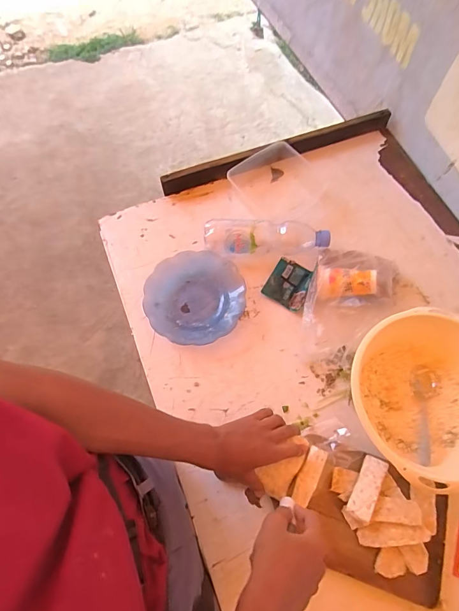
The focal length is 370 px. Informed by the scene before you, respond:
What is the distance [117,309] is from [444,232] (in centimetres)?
118.8

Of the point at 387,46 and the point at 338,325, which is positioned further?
the point at 387,46

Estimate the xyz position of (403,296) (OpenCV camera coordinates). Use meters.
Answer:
(0.330, -0.017, 0.705)

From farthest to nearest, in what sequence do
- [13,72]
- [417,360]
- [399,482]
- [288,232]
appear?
[13,72] → [288,232] → [417,360] → [399,482]

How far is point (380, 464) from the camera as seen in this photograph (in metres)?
0.557

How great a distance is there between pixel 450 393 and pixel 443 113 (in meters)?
0.541

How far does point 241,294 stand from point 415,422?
0.353 metres

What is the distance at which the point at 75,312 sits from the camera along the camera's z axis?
1.541 metres

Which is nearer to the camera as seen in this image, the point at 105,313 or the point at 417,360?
the point at 417,360

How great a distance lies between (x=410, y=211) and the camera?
80.0 cm

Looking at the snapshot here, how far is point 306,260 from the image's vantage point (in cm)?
73.2

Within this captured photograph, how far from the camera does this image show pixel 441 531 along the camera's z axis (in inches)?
21.06

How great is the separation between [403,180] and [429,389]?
474 millimetres

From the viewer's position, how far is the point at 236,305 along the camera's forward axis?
0.657 meters

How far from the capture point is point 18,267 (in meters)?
1.639

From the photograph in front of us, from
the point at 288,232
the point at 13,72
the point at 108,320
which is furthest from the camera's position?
the point at 13,72

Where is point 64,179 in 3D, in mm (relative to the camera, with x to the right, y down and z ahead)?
(-777, -590, 1750)

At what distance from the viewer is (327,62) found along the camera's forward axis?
3.332 ft

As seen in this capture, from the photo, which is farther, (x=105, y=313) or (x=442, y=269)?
(x=105, y=313)

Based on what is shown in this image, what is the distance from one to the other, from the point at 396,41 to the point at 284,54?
1.807 meters

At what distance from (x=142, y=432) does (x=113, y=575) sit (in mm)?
129

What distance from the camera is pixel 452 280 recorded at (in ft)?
2.378

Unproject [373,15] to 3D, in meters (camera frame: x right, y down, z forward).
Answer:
(0.324, -0.650, 0.836)
